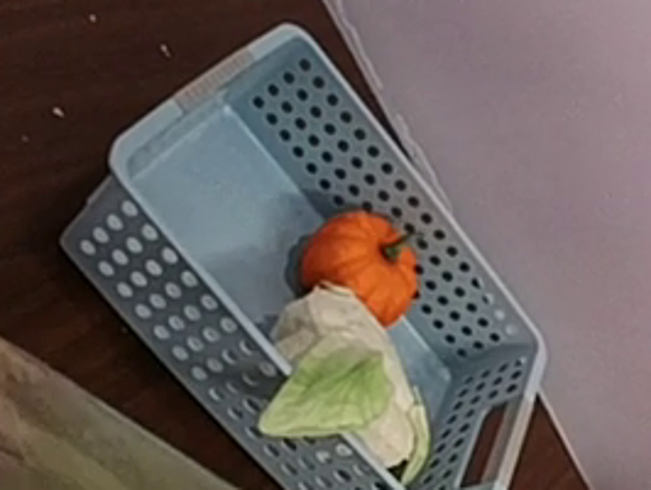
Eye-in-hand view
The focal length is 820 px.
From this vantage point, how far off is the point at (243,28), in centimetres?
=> I'd say 63.4 centimetres.
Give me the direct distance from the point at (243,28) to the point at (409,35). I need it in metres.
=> My estimate is 0.184 metres.
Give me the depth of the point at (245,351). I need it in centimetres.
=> The point at (245,351) sits about 40.5 centimetres away.
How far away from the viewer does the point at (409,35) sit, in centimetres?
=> 74.8 centimetres from the camera.
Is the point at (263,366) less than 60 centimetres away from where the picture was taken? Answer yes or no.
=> yes
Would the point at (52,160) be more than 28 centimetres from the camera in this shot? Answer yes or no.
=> yes
